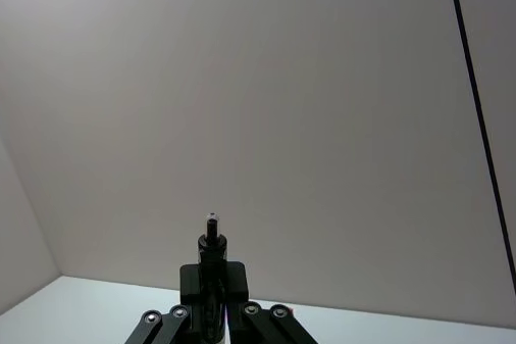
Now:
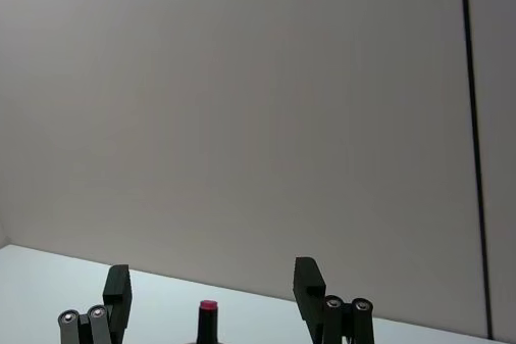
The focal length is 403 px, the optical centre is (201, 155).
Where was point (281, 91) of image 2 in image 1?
[307, 119]
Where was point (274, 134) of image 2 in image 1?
[303, 156]
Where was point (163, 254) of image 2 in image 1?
hidden
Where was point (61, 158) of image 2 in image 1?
[108, 192]
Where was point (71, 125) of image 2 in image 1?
[117, 161]
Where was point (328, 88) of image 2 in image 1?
[348, 113]
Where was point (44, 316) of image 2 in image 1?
[104, 338]
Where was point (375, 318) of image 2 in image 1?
[412, 318]
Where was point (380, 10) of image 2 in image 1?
[387, 46]
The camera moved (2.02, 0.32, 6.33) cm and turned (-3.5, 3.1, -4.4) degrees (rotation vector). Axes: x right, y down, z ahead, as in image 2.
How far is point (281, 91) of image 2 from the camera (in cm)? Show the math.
Match in image 1: (307, 119)
Lens distortion: small
Corrected for the turn = (307, 119) rotated by (3.5, -3.1, 4.4) degrees = (288, 102)
Parallax in y = 102 − 91 = 11 px
Pixels from centre = 102 − 155 = -53 px
Depth = (focal length × move down − pixels from centre × move ahead) / parallax = (403 × 0.32 − (-53) × 6.33) / 11 = (128.96 − (-335.49)) / 11 = 464.45 / 11 = 42.2 cm
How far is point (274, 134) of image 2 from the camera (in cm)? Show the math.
Match in image 1: (303, 156)
Lens distortion: small
Corrected for the turn = (303, 156) rotated by (3.5, -3.1, 4.4) degrees = (281, 138)
Parallax in x = 281 − 274 = 7 px, too small to triangulate
Estimated depth ≈ 45.0 cm
